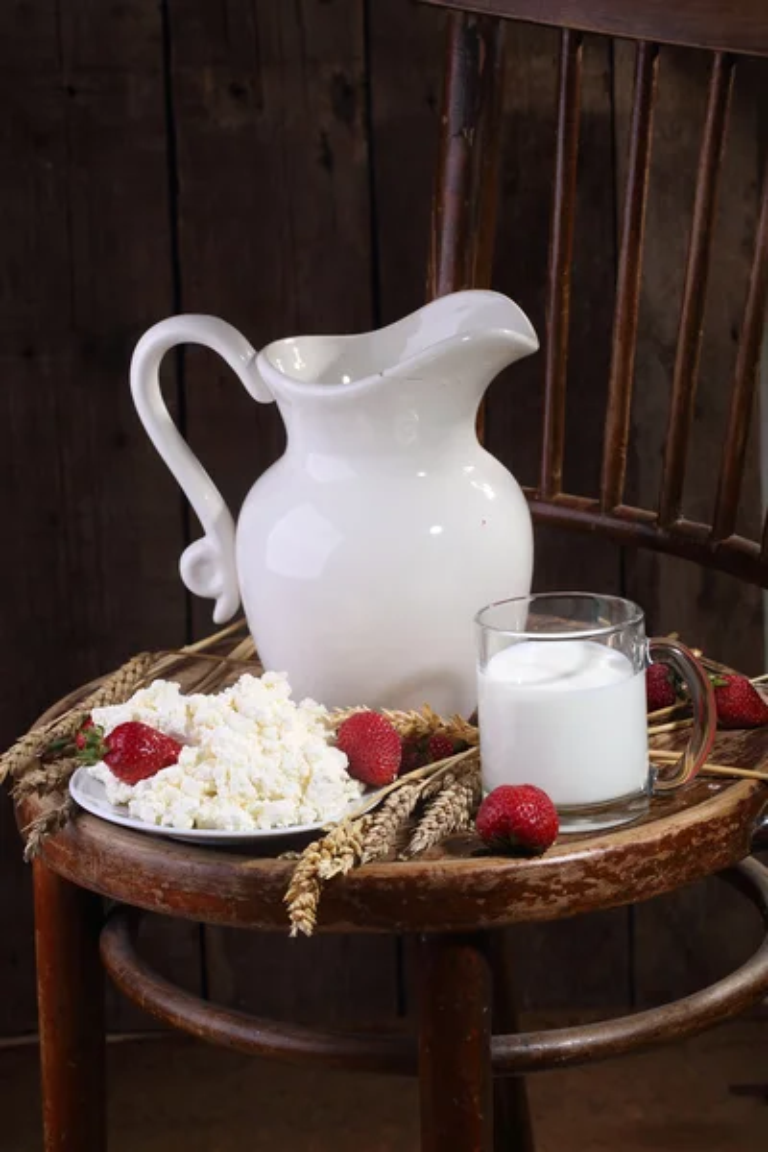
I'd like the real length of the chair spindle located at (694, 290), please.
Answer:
around 0.308 metres
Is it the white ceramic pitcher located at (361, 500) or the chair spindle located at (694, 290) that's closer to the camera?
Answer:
The white ceramic pitcher is nearer the lens.
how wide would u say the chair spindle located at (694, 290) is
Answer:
That'd be about 0.012 metres.
